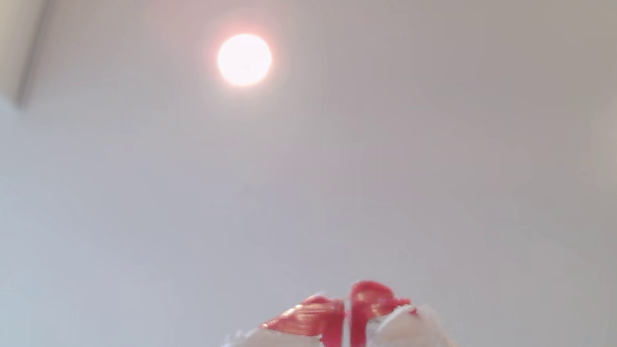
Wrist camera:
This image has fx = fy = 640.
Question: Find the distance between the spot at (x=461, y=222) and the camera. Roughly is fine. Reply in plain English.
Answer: Roughly 85 cm from the viewpoint.

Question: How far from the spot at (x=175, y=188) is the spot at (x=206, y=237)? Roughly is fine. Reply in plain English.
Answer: Around 8 cm.

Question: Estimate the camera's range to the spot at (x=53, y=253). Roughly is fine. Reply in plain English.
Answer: Roughly 82 cm.

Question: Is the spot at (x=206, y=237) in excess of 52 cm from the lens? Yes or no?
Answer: Yes

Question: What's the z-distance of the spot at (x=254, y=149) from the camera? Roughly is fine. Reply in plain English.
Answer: That's 85 cm.

